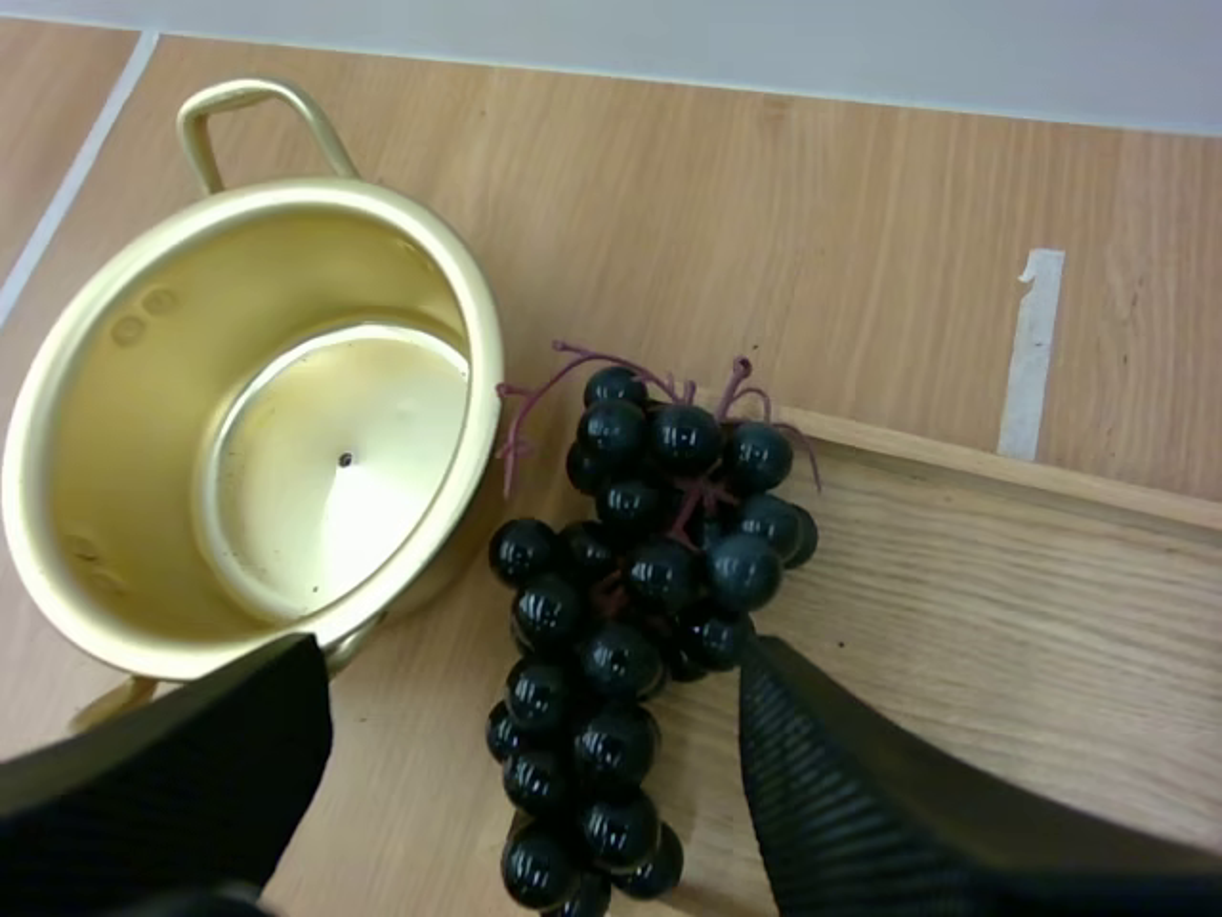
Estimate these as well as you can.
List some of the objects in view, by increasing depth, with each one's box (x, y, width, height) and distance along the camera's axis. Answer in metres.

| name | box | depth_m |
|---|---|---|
| black grape bunch | [487, 342, 332, 575] | 0.216 |
| wooden tray | [647, 411, 575, 506] | 0.220 |
| gold metal pot | [2, 78, 500, 604] | 0.301 |

